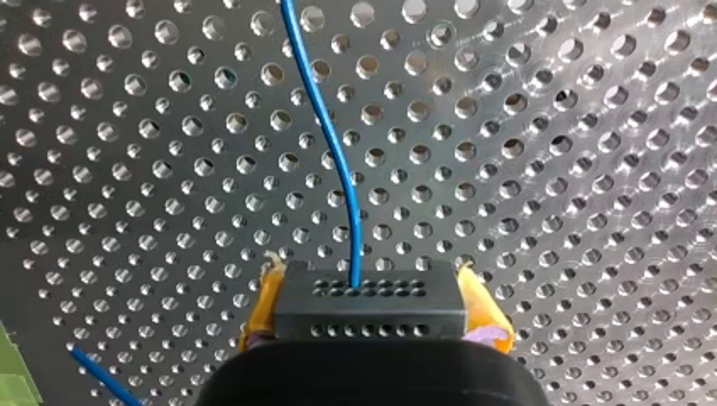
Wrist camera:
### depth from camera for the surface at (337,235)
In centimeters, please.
Roughly 25.5 cm.

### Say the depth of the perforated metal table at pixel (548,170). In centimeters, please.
Roughly 22.8 cm from the viewpoint.

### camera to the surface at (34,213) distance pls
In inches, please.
10.1 in from the camera.

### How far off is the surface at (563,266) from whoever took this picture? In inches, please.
That's 10.0 in.

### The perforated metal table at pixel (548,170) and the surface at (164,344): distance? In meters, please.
~0.232 m

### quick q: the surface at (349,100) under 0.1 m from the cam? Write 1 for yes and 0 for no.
0

